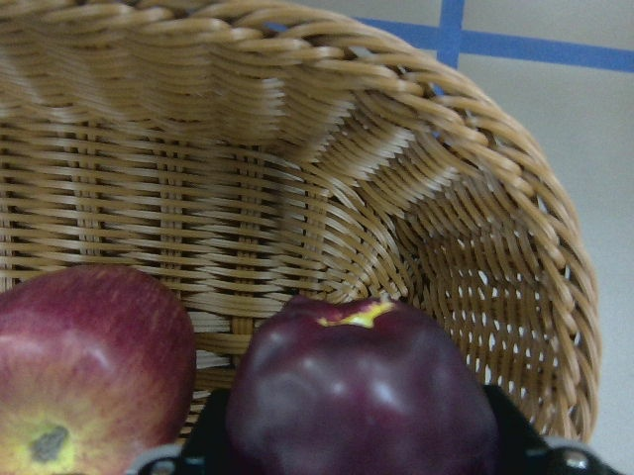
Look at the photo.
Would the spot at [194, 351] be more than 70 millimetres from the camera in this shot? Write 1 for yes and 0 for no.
1
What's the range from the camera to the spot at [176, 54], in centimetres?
It's about 13.2 centimetres away.
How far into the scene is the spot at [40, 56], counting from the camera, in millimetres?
The spot at [40, 56] sits about 138 millimetres away.
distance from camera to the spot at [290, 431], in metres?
Close to 0.109 metres.
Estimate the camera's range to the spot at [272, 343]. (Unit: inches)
4.7 inches, roughly.
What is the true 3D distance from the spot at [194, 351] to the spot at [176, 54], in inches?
I get 3.8 inches.
